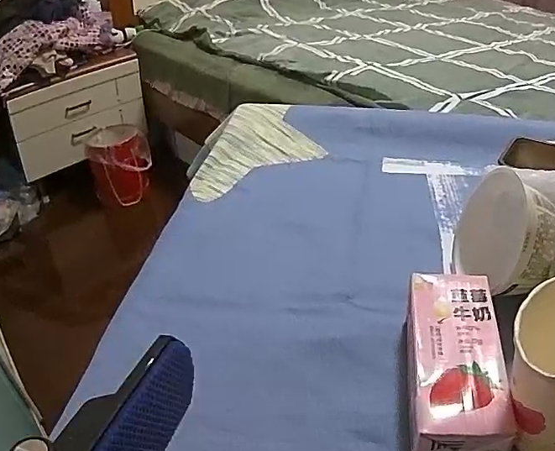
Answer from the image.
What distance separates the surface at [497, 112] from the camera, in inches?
41.7 inches
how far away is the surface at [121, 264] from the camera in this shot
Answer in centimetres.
169.1 centimetres
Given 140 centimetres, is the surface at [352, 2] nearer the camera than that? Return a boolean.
false
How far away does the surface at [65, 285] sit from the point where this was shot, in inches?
63.8 inches
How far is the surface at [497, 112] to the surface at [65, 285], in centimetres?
140.1 centimetres
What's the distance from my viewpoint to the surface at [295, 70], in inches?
56.0 inches
